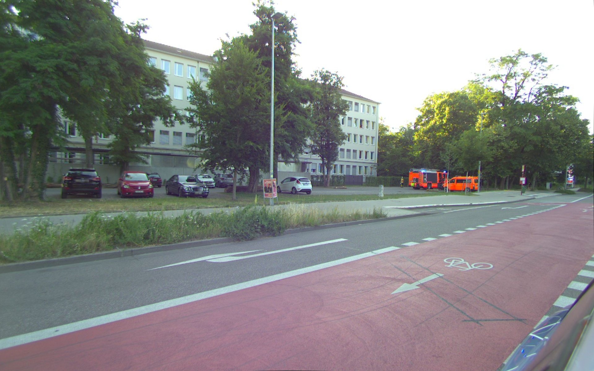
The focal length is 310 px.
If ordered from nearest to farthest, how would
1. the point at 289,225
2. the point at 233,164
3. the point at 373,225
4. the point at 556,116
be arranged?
the point at 289,225
the point at 373,225
the point at 233,164
the point at 556,116

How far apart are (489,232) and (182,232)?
8.71 metres

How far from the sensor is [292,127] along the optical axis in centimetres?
2374

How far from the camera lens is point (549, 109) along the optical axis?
45.5 metres

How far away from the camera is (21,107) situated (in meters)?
11.9

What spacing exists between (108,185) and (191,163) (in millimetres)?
10668

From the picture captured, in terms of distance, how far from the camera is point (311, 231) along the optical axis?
9228mm

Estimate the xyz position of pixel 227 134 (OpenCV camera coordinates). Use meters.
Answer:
(-4.00, -2.81, 18.73)

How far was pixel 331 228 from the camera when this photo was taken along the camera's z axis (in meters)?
9.76

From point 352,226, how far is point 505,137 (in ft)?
154

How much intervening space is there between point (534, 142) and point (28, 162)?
2206 inches

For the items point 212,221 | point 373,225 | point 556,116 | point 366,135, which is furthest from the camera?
point 366,135

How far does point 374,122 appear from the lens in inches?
2671

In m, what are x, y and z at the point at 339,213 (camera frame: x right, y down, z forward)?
(1.72, 1.13, 11.43)

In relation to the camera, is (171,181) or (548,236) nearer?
(548,236)

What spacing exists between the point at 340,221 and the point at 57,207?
10.7 m

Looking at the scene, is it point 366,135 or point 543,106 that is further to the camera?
point 366,135

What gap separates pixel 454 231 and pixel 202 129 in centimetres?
1322

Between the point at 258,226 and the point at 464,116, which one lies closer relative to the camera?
the point at 258,226

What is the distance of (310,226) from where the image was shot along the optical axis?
9611mm

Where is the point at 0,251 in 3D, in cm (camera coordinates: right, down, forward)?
(-502, 115, 528)

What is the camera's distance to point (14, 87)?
34.3 feet

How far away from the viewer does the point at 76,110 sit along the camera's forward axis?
40.1ft
